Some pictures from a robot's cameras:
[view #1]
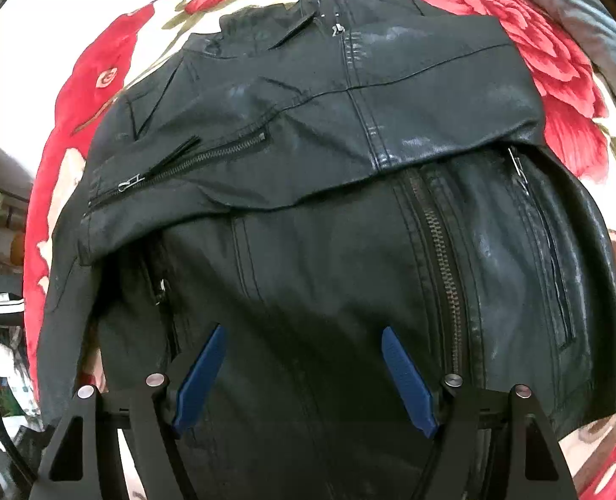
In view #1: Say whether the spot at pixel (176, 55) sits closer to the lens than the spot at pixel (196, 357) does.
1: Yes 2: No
2
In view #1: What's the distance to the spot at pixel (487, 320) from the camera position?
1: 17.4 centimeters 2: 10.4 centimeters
2
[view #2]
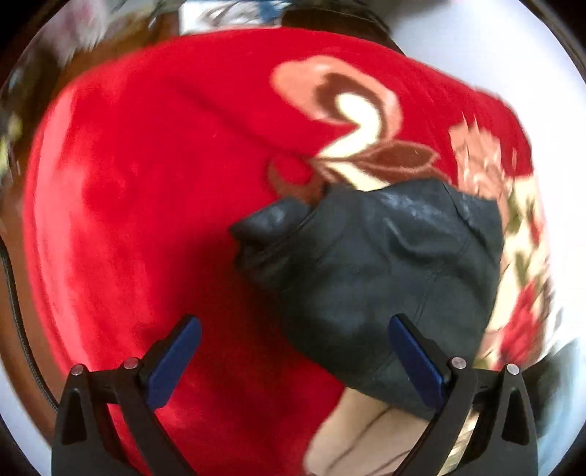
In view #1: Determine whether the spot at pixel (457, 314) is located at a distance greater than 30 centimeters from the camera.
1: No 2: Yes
1
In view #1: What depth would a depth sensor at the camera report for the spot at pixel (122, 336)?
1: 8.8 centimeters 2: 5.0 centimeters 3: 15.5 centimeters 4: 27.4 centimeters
3
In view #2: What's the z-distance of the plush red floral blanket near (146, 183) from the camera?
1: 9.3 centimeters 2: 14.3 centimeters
2
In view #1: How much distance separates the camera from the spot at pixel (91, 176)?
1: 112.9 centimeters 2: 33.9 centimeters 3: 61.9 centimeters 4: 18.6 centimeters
4
